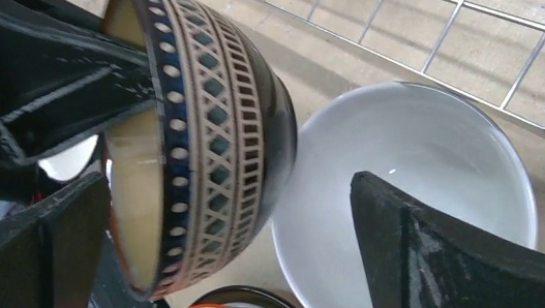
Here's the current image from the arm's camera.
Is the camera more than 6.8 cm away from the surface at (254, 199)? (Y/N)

Y.

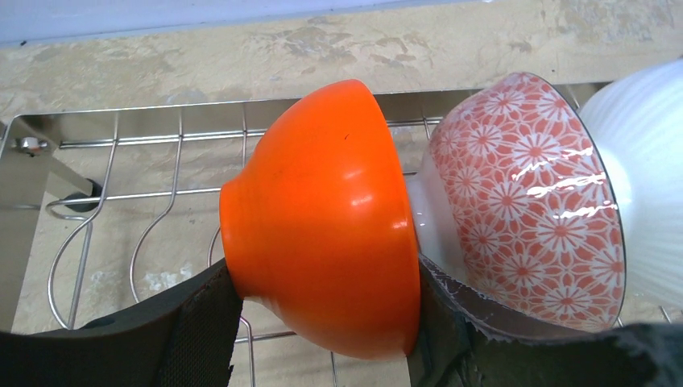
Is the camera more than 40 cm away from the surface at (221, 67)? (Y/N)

N.

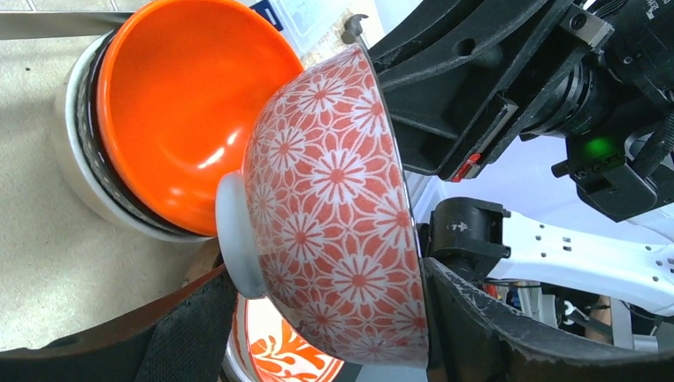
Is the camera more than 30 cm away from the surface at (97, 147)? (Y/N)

N.

